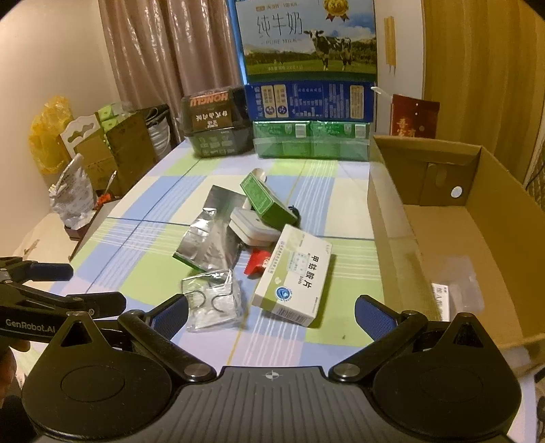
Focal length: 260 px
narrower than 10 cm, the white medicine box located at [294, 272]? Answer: yes
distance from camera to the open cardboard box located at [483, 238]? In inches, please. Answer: 12.7
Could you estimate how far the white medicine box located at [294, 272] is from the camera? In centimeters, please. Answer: 29.6
